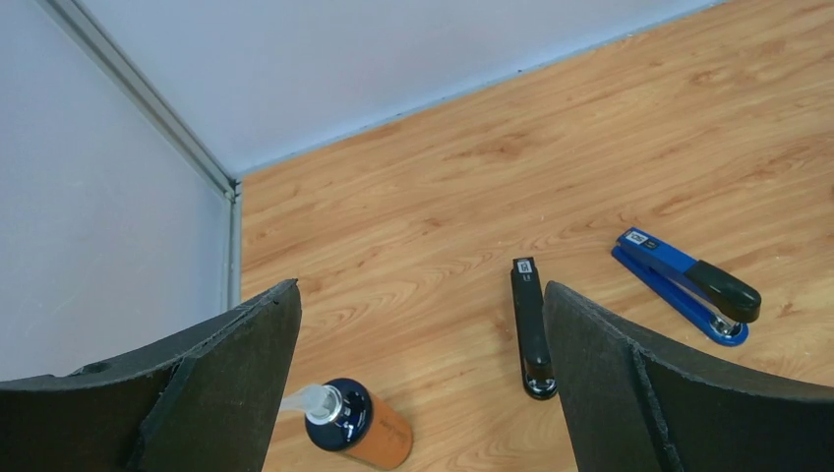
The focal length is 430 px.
**I'm curious how long the blue stapler is. Use inches. Just the number.**
5.8

